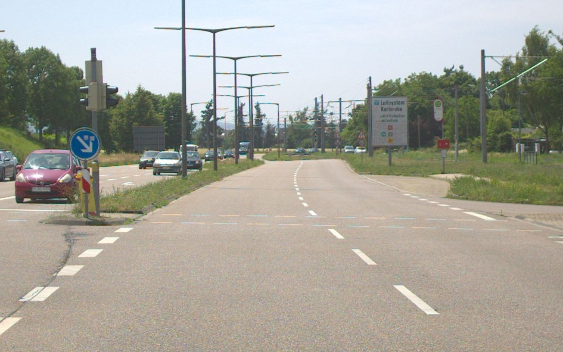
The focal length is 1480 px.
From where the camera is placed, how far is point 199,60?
63408 mm

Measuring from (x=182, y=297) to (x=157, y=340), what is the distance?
3575mm

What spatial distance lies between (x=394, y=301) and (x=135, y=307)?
2.67 metres

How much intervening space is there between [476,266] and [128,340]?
8774mm

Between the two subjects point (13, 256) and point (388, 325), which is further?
point (13, 256)

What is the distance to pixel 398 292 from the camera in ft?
52.2

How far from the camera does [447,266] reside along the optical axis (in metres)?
19.7

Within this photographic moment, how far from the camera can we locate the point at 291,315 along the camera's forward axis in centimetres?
1365

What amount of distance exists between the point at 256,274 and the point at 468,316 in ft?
16.4

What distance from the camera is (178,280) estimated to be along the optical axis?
17.4 m

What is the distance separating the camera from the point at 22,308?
46.8 feet

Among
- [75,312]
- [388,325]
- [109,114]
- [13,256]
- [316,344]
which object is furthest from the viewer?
[109,114]

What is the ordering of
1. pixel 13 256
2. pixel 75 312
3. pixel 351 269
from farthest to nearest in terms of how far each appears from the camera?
pixel 13 256
pixel 351 269
pixel 75 312

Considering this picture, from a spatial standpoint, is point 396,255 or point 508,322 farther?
point 396,255

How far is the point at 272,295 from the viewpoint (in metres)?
15.6

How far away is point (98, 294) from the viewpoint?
15.7 m

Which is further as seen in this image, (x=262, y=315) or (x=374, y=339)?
(x=262, y=315)

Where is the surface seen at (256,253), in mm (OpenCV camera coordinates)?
(-366, 1128, 21464)

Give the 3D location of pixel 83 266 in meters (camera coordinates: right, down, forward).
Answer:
(-2.59, 1.18, 19.25)

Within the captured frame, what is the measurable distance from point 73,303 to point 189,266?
4.77 metres

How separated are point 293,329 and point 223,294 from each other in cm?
319

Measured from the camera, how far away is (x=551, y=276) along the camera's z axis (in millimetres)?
18220

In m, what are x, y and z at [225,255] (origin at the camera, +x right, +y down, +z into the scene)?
(-0.80, 1.12, 20.98)
